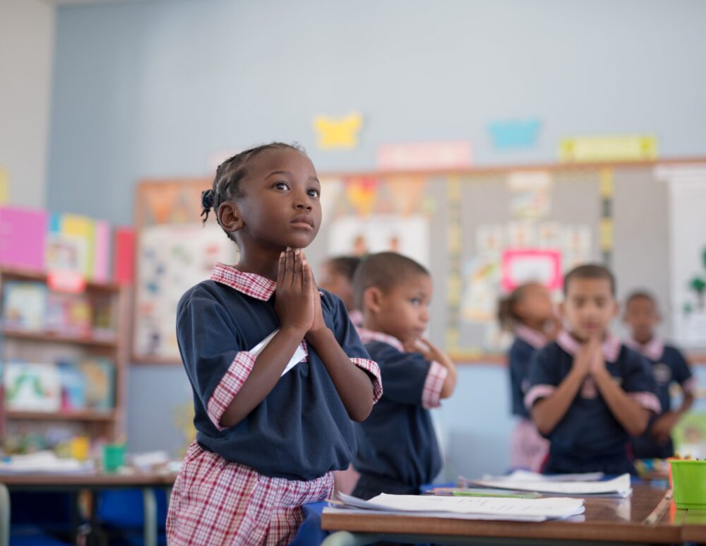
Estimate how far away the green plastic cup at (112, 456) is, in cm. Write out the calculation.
Endpoints: (114, 443), (114, 472)
True size ≈ 8.9 cm
Size in the image = 472 - 443 = 29 px
Focal length ≈ 890 px
Depth = focal length * true size / size in the image = 890 * 8.9 / 29 = 273.1 cm
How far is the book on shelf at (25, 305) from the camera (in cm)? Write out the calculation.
Endpoints: (25, 281), (25, 329)
True size ≈ 25.5 cm
Size in the image = 329 - 281 = 48 px
Depth = focal length * true size / size in the image = 890 * 25.5 / 48 = 472.8 cm
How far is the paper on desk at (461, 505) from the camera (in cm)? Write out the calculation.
Endpoints: (342, 504), (585, 510)
True size ≈ 31.3 cm
Size in the image = sqrt((585 - 342)^2 + (510 - 504)^2) = 243 px
Depth = focal length * true size / size in the image = 890 * 31.3 / 243 = 114.6 cm
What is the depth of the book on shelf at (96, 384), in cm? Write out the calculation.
Endpoints: (97, 357), (99, 411)
True size ≈ 32.1 cm
Size in the image = sqrt((99 - 97)^2 + (411 - 357)^2) = 54 px
Depth = focal length * true size / size in the image = 890 * 32.1 / 54 = 529.1 cm
